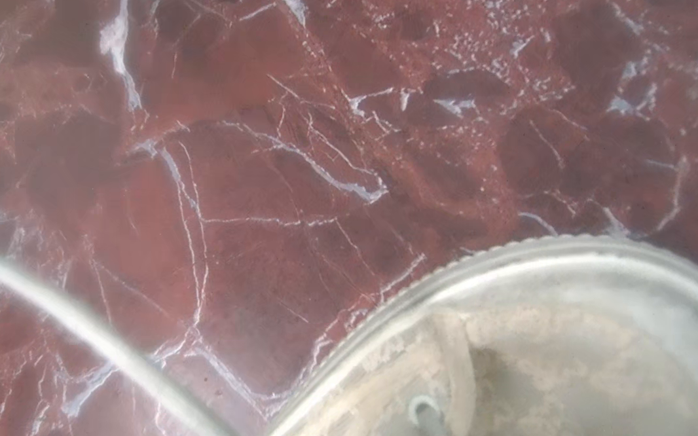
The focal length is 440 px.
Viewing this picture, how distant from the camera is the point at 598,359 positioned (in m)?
0.139

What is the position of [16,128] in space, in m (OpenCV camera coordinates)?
(-0.214, -0.055, 0.249)

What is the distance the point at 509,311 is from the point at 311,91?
5.38 inches

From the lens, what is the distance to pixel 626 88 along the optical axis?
20.7 cm

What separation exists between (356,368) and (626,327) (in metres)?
0.074

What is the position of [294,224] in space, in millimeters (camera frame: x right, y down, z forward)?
(-27, 3, 209)

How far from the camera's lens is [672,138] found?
200 mm

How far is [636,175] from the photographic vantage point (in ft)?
0.647

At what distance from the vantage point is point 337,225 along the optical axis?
8.11 inches

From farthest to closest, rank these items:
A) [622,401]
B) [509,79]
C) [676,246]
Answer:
[509,79], [676,246], [622,401]

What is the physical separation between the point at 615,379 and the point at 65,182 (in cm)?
26.4

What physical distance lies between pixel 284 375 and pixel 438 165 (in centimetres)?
10.9

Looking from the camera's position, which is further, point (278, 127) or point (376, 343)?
point (278, 127)

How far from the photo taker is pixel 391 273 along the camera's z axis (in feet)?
0.648

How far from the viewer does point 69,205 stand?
0.749ft

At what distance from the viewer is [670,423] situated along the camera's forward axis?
5.14 inches

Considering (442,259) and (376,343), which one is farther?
(442,259)

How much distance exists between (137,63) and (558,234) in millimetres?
232

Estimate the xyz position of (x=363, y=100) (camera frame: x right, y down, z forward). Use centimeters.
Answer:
(0.5, -5.2, 22.1)

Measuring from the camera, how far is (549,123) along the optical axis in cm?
20.7

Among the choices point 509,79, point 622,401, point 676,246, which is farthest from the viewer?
point 509,79

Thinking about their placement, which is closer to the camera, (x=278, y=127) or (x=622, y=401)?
(x=622, y=401)

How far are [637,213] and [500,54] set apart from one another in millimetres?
82
